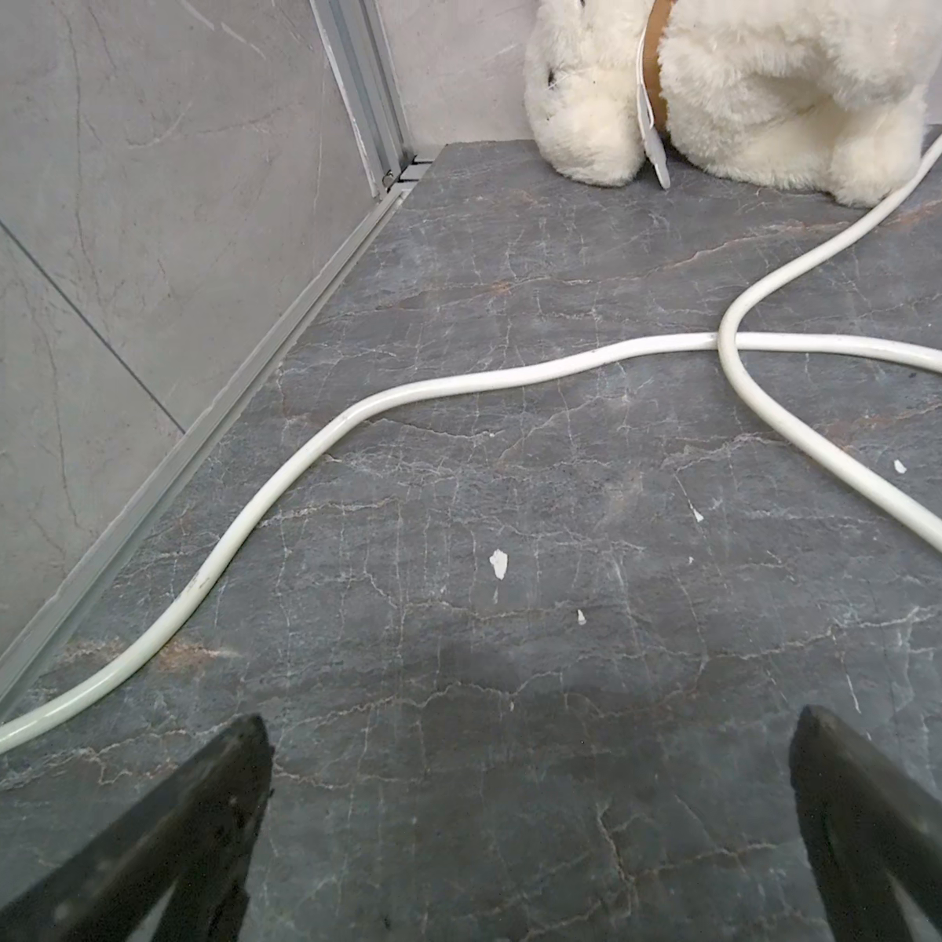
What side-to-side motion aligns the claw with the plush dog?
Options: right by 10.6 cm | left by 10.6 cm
right by 10.6 cm
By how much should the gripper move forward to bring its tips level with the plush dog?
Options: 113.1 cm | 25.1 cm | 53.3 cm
25.1 cm
